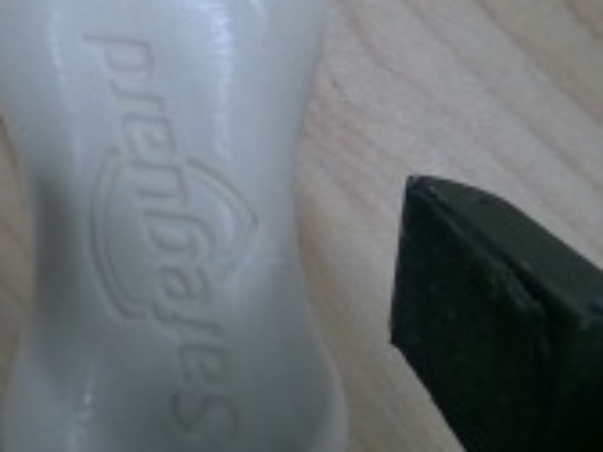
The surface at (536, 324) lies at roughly 0.080 metres from the camera.
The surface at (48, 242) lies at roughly 0.104 metres from the camera.
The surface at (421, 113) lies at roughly 0.139 metres from the camera.
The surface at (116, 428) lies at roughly 0.105 metres from the camera.
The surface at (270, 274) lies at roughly 0.108 metres from the camera.
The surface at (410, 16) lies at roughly 0.138 metres from the camera.
